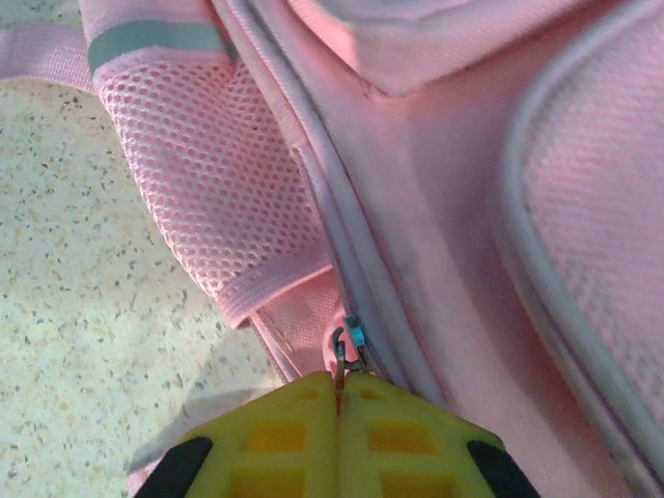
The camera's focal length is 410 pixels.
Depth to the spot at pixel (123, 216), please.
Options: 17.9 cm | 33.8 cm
17.9 cm
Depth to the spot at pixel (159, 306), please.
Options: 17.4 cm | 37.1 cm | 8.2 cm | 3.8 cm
17.4 cm
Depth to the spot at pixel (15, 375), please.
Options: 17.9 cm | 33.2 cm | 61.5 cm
17.9 cm
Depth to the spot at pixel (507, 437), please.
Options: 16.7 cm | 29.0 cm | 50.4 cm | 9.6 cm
9.6 cm
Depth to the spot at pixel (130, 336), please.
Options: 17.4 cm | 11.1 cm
17.4 cm
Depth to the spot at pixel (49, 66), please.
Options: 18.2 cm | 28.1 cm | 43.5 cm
18.2 cm
